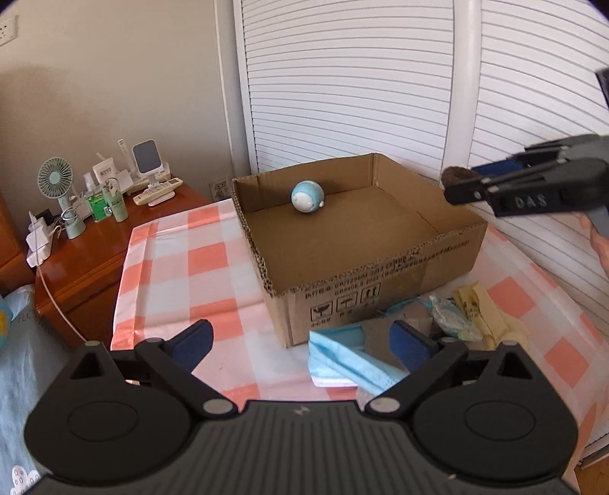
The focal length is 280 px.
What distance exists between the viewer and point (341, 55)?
1.803 ft

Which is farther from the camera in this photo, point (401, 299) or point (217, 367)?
point (401, 299)

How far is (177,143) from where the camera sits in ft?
2.820

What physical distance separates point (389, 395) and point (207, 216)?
0.443 metres

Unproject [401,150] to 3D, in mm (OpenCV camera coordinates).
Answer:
(225, -237, 581)

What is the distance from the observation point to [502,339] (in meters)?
0.231

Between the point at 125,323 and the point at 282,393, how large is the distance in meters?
0.206

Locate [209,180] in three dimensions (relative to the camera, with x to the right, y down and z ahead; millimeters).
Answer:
(-351, -291, 1026)

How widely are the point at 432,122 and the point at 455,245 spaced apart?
0.358m

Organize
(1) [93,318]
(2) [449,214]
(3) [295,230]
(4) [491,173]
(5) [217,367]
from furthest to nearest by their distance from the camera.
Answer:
1. (1) [93,318]
2. (3) [295,230]
3. (2) [449,214]
4. (5) [217,367]
5. (4) [491,173]

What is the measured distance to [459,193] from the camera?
0.652 ft

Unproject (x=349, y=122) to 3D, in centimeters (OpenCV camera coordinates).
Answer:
(12.1, -33.2, 64.7)

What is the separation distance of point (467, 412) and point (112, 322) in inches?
26.50

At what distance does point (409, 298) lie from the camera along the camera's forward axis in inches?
11.29

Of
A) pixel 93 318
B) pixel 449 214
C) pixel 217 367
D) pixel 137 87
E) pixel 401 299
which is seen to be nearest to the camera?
pixel 217 367

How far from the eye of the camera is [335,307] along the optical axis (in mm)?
243

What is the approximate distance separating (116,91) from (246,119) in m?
0.493

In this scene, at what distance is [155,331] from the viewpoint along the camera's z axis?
0.276m

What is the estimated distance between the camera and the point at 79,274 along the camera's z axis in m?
0.447

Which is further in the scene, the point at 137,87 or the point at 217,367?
the point at 137,87

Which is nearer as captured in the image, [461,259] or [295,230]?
[461,259]

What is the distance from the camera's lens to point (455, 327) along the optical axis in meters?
0.209

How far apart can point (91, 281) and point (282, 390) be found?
1.525 ft
